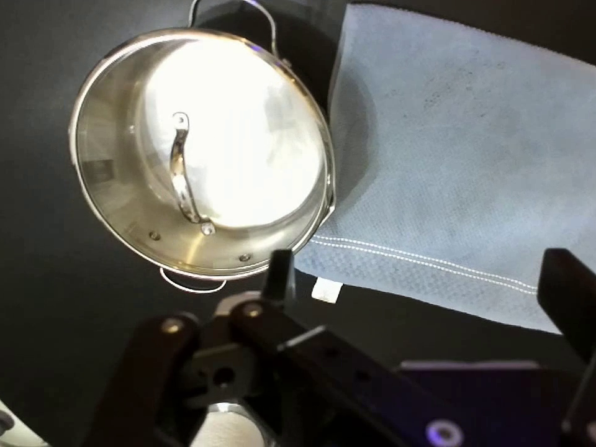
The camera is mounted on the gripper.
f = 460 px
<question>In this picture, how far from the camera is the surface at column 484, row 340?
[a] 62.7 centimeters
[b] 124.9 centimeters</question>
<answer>[a] 62.7 centimeters</answer>
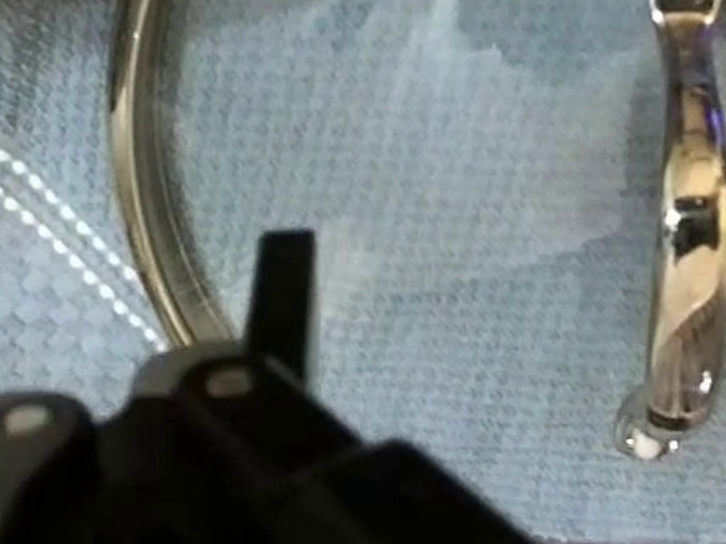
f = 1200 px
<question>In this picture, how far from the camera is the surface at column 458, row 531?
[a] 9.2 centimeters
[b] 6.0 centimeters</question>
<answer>[a] 9.2 centimeters</answer>
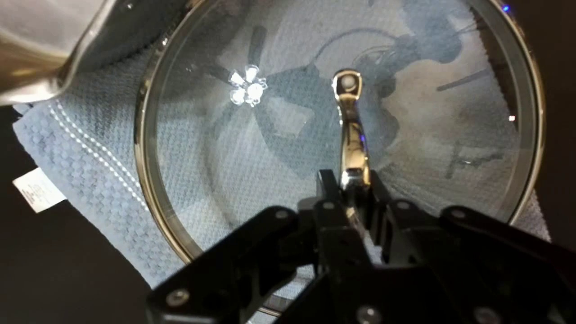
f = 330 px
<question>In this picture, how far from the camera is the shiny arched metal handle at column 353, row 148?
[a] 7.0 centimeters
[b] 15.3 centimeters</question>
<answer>[b] 15.3 centimeters</answer>
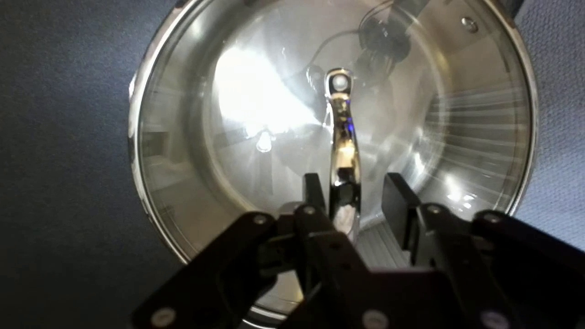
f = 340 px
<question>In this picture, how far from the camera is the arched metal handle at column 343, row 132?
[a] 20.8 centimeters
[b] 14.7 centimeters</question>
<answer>[b] 14.7 centimeters</answer>
